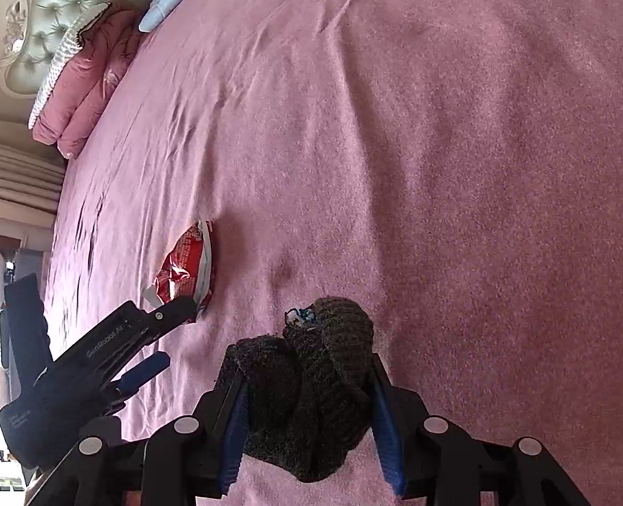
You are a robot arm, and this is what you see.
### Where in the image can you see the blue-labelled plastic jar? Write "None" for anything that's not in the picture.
None

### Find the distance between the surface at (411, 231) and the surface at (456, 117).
Around 73 mm.

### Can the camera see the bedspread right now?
Yes.

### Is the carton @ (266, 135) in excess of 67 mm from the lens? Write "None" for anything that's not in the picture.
None

